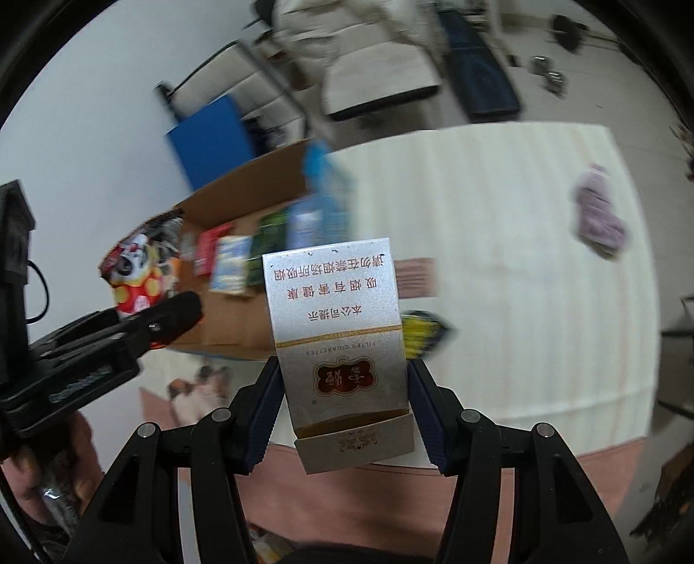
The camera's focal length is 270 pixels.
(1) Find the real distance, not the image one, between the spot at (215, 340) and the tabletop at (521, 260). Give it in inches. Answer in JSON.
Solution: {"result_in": 19}
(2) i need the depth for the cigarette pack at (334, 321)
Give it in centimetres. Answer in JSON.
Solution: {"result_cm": 11}
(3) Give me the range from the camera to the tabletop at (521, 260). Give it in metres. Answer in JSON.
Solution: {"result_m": 0.26}
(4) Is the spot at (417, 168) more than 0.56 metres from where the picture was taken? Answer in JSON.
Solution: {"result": false}
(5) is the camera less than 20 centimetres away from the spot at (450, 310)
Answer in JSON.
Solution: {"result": false}
